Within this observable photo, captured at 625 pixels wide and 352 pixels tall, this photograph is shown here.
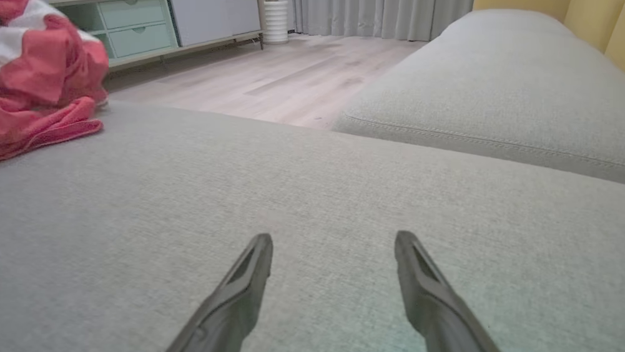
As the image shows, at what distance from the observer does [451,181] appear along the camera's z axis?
23.5 centimetres

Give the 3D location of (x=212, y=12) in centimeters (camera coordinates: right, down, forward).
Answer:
(-72.7, -118.7, 244.4)

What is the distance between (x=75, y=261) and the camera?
0.176 m

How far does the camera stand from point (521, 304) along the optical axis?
13.3 cm

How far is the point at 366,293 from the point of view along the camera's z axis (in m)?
0.142

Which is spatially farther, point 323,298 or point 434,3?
point 434,3

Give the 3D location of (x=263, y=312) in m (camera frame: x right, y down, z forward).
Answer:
(-0.023, 0.063, 0.137)

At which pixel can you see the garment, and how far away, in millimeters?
(10, 74), 354 millimeters

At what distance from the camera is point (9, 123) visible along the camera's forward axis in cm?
30.8

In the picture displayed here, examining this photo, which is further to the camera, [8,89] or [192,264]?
[8,89]

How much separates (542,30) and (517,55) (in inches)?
24.51

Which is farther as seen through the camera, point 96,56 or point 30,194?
point 96,56

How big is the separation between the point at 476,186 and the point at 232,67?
8.012ft

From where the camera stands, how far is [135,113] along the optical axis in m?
0.419

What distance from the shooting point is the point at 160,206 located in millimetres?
217

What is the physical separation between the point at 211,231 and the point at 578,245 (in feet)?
0.718

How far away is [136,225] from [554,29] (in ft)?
5.269

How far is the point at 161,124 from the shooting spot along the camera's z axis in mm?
372
